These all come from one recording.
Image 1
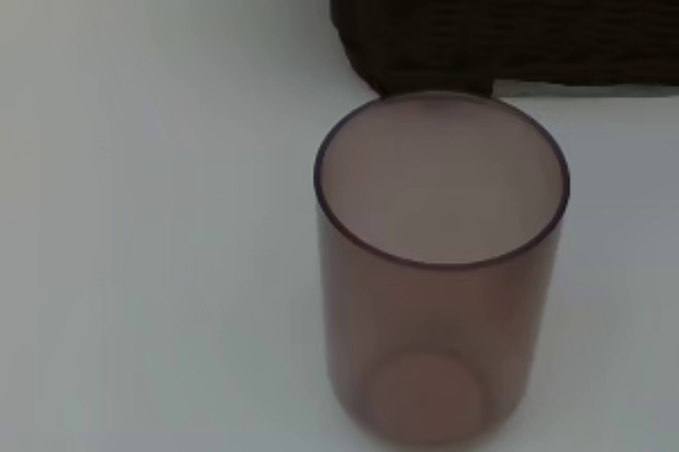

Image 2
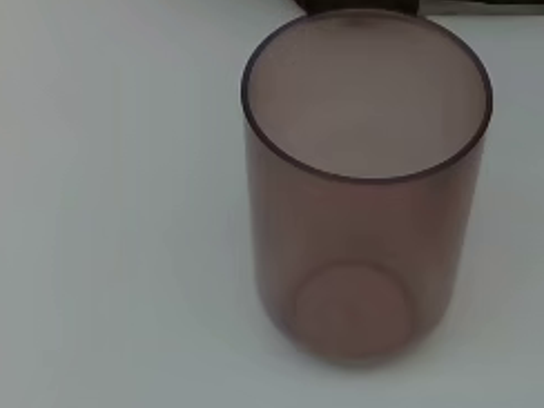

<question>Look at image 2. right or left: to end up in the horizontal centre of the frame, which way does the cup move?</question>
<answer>left</answer>
